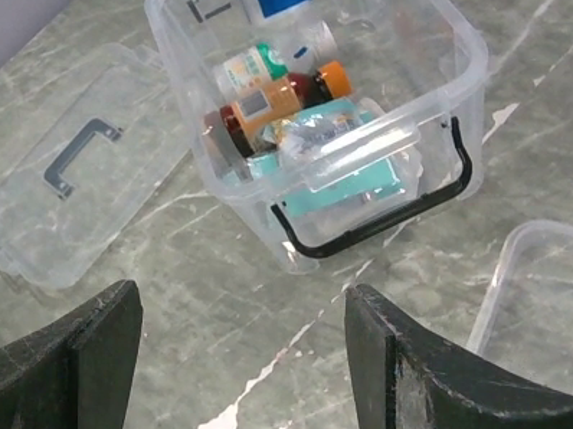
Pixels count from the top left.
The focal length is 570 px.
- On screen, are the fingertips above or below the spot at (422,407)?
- In the picture, the fingertips are above the spot at (422,407).
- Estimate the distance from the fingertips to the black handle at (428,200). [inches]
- 7.6 in away.
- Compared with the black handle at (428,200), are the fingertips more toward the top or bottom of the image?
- The fingertips are nearer the bottom of the image than the black handle at (428,200).
